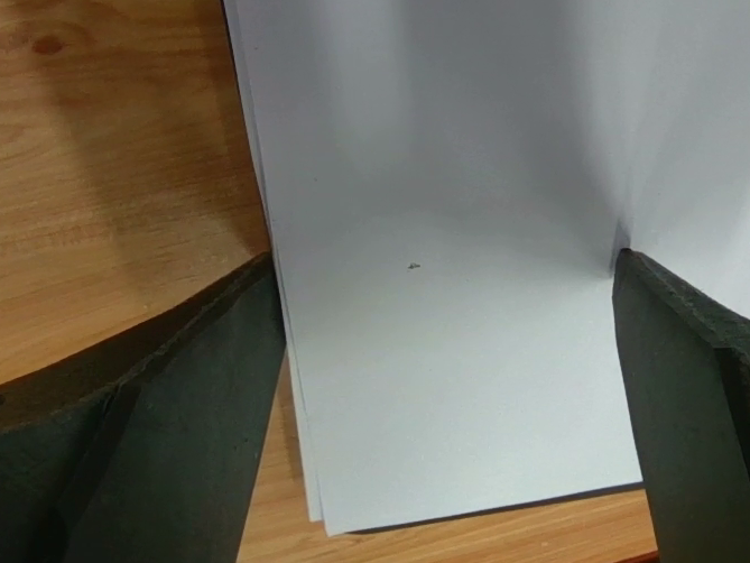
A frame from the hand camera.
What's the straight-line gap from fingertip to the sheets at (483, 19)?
About 53 millimetres.
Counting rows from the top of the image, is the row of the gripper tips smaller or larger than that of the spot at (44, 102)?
Larger.
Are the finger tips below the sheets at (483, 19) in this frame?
Yes.
